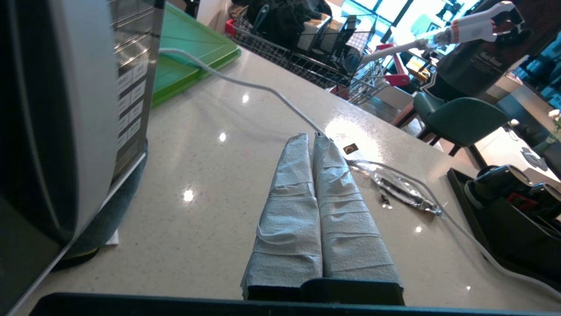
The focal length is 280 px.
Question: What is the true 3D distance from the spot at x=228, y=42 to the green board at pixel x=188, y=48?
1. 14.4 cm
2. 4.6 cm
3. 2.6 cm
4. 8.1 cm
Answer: 1. 14.4 cm

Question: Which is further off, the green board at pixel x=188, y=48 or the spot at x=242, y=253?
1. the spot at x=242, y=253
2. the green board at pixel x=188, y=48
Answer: 2. the green board at pixel x=188, y=48

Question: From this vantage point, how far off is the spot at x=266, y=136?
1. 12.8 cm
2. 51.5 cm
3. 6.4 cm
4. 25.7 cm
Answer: 2. 51.5 cm

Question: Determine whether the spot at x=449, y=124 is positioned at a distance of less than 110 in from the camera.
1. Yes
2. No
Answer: 1. Yes

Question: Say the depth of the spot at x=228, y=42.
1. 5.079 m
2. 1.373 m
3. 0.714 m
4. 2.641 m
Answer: 3. 0.714 m

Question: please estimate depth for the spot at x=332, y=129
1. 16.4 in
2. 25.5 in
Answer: 2. 25.5 in

